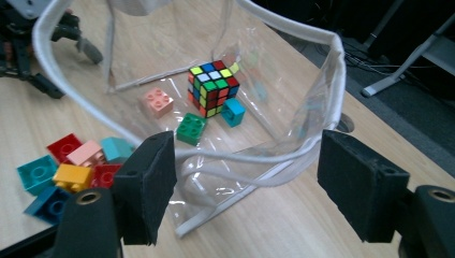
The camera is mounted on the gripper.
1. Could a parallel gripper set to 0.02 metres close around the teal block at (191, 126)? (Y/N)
N
